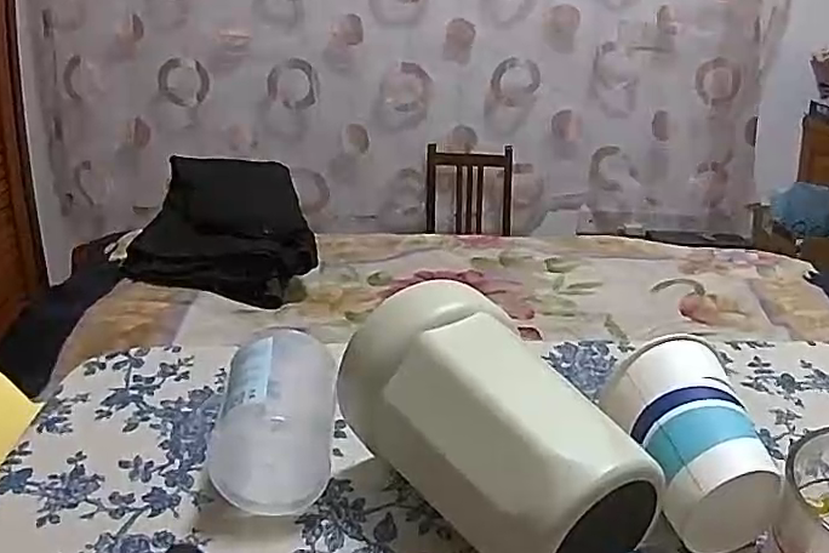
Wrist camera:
Making a two-panel strip of the frosted plastic cup and the cream tumbler arranged as they are in the photo, which panel goes on the right, the cream tumbler or the frosted plastic cup?
The cream tumbler
Which direction, left or right, must x grow across the image so that the frosted plastic cup gets a larger x than the cream tumbler?
Left
